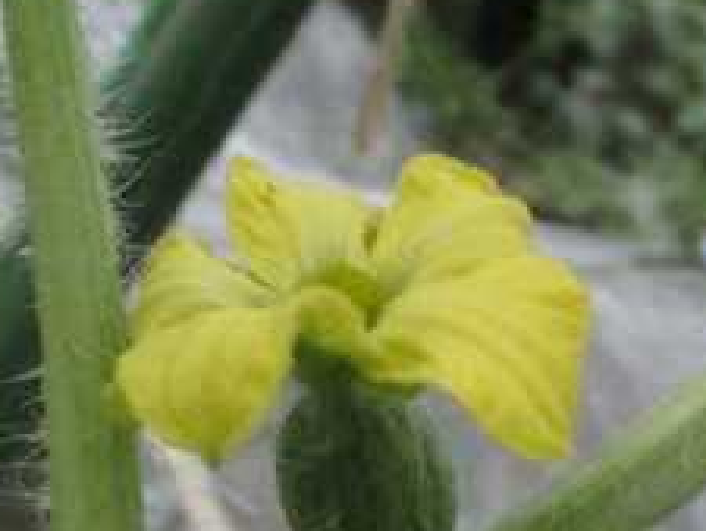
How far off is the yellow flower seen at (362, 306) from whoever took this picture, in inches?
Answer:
Around 7 in.
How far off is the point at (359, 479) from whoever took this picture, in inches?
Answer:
Around 8 in.
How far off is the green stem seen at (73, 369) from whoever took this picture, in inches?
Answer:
Around 8 in.
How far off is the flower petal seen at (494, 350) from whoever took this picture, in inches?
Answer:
Around 7 in.
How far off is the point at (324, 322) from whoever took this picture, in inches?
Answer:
Around 7 in.
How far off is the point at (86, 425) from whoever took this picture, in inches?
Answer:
Around 8 in.
